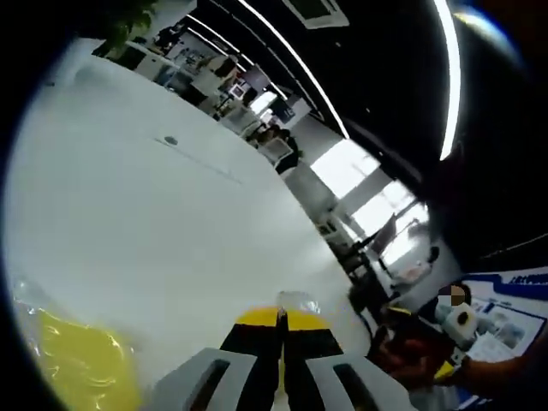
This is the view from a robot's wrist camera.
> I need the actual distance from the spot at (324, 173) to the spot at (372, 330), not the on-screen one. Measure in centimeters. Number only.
507.3
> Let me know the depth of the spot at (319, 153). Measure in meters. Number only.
5.307
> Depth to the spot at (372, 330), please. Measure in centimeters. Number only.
48.8
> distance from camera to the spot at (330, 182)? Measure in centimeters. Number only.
496.4
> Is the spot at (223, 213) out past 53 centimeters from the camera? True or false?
false
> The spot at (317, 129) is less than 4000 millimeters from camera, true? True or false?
false
